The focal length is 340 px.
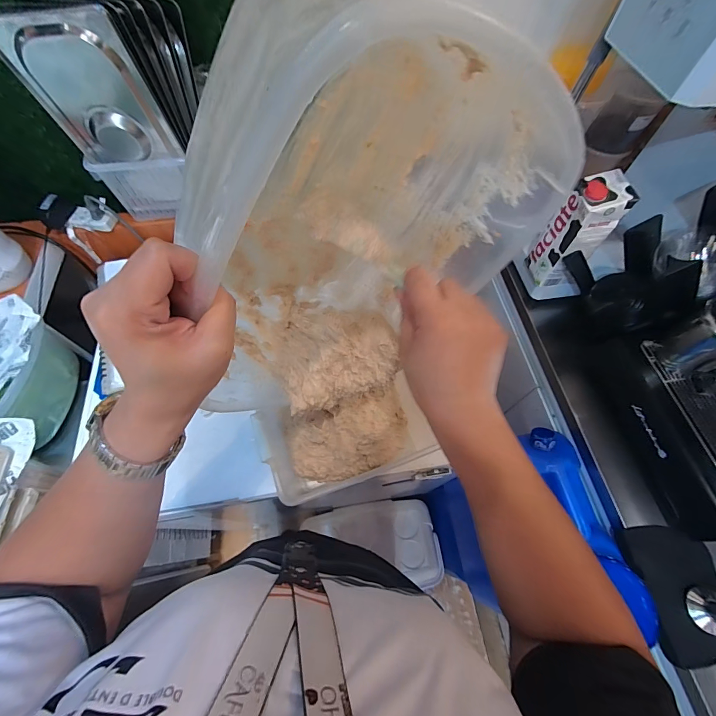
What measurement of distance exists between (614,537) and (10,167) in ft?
4.429

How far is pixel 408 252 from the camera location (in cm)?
39.7

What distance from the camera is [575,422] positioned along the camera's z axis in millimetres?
647

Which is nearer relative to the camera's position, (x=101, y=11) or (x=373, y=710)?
(x=373, y=710)

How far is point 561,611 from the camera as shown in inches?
9.17

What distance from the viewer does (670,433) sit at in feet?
1.775

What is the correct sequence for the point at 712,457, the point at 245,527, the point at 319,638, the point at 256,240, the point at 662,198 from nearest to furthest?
the point at 319,638, the point at 256,240, the point at 712,457, the point at 662,198, the point at 245,527

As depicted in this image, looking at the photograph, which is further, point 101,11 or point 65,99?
point 65,99

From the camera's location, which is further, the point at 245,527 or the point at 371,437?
the point at 245,527

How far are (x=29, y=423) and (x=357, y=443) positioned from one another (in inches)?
18.55

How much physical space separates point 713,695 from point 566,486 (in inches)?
12.32

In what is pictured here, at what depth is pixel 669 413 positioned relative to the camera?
0.556 metres

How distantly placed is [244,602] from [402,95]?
0.412 m

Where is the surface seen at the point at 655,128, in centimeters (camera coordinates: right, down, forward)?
(57.2, -44.1, 65.0)

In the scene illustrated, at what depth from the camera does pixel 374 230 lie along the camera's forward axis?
29.4cm

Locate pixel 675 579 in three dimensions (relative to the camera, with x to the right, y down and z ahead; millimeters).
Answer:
(479, 334, 508)

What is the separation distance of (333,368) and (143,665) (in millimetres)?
284

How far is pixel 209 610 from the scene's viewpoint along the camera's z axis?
0.213 metres

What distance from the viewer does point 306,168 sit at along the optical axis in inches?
12.43

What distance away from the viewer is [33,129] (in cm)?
66.8

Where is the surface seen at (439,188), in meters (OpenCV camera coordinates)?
(0.086, -0.179, 0.357)

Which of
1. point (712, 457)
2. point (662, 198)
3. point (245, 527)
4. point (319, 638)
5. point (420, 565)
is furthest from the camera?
point (245, 527)

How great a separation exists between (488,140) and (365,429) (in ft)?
1.268
